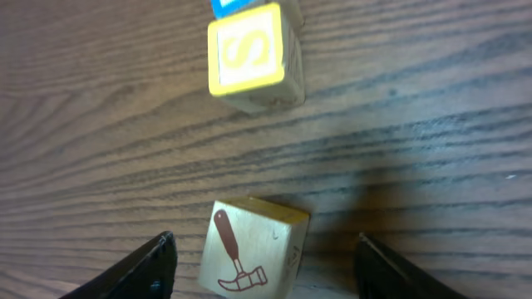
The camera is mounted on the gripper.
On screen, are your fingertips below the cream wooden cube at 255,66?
Yes.
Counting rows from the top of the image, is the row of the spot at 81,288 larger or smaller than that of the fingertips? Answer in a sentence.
The row number is larger for the spot at 81,288.
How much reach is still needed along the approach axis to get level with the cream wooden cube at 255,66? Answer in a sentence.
Projected onto the approach axis, the distance from the fingertips to the cream wooden cube at 255,66 comes to 0.025 m.
